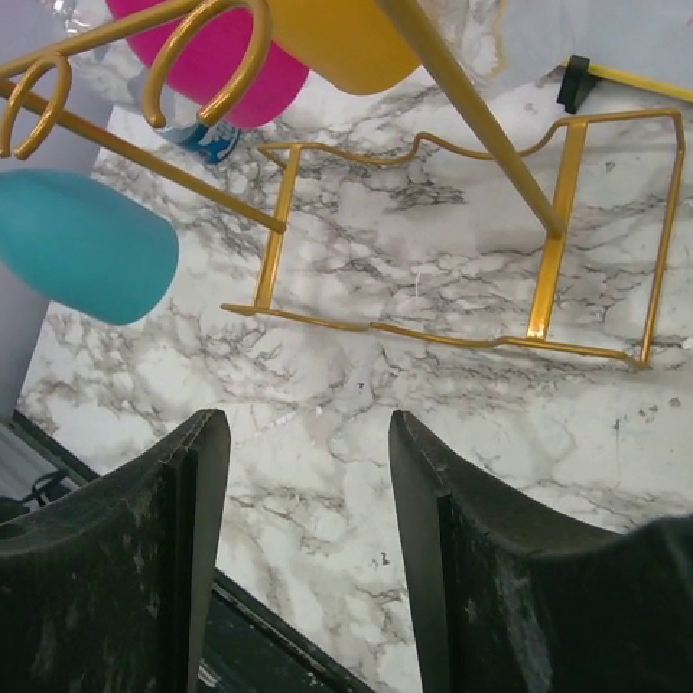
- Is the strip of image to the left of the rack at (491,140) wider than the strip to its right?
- yes
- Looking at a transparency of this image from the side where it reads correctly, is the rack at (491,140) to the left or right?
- right
